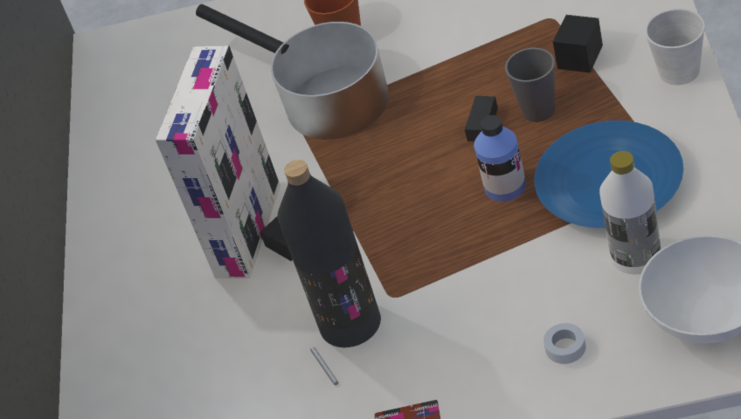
<question>Which is at less depth: the pot at (321,72) or the point at (231,367)?</question>
<answer>the point at (231,367)</answer>
<question>please estimate depth for the plate at (589,165)
(Unit: cm)</question>
<answer>about 241 centimeters</answer>
<question>What depth would a depth sensor at the camera report for the point at (509,133), in cm?</question>
<answer>about 235 centimeters</answer>
<question>Give me the range from the camera to the point at (243,264). (Unit: cm)</question>
<answer>about 239 centimeters</answer>
<question>Report the point-to-point distance between the plate at (589,165) and the pot at (321,72). (Unit: cm)</question>
<answer>about 51 centimeters</answer>
<question>Any idea how far the point at (243,264) is from the point at (486,204), in cm?</question>
<answer>about 36 centimeters</answer>
<question>If I'm looking through this camera, how far away is the point at (486,204), in cm?</question>
<answer>about 241 centimeters</answer>
